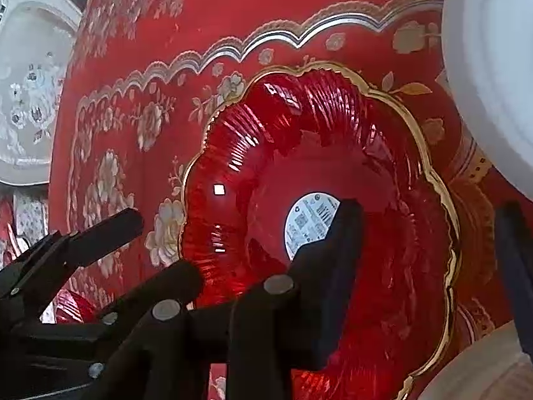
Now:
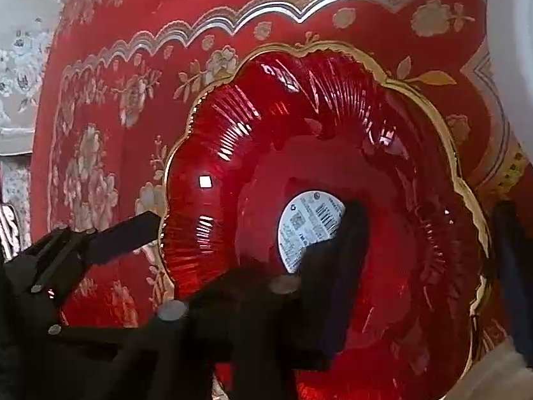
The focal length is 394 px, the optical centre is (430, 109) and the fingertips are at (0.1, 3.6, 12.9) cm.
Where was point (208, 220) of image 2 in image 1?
[222, 226]
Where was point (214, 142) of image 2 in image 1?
[226, 156]
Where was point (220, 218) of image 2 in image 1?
[233, 224]
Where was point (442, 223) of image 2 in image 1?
[420, 212]
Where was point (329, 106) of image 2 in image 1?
[325, 118]
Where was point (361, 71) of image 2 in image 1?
[349, 85]
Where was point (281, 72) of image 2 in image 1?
[283, 91]
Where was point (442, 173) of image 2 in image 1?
[419, 170]
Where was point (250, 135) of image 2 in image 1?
[257, 148]
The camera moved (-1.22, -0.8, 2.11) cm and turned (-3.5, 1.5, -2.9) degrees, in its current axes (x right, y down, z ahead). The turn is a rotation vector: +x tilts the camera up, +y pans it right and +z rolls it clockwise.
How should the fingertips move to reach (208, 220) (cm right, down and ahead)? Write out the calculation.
In image 1: (222, 226)
Lens distortion: large, but it mostly cancels out here
Corrected for the turn = (222, 226) rotated by (3.5, -1.5, 2.9) degrees = (207, 191)
Disparity in y = 191 - 220 = -29 px
Pixels from centre = 191 - 109 = 82 px
Depth = (focal length * move down - pixels from centre * move ahead) / disparity = (394 * (-0.8) - 82 * 2.11) / (-29) = (-315.2 - 173.02) / (-29) = -488.22 / (-29) = 16.8 cm
Right of the camera ~ -11.0 cm
Down from the camera ~ 5.6 cm
Offset = (right, down, depth) - fingertips = (-11.0, 5.6, 16.8) - (0.1, 3.6, 12.9) = (-11.1, 2.0, 3.9) cm
Between the fingers? no
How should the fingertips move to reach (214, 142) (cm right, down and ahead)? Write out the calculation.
In image 1: (226, 156)
Lens distortion: large, but it mostly cancels out here
Corrected for the turn = (226, 156) rotated by (3.5, -1.5, 2.9) degrees = (212, 122)
Disparity in y = 122 - 142 = -20 px
Pixels from centre = 122 - 109 = 13 px
Depth = (focal length * move down - pixels from centre * move ahead) / disparity = (394 * (-0.8) - 13 * 2.11) / (-20) = (-315.2 - 27.43) / (-20) = -342.63 / (-20) = 17.1 cm
Right of the camera ~ -10.5 cm
Down from the camera ~ 1.7 cm
Offset = (right, down, depth) - fingertips = (-10.5, 1.7, 17.1) - (0.1, 3.6, 12.9) = (-10.6, -1.9, 4.2) cm
Between the fingers? no
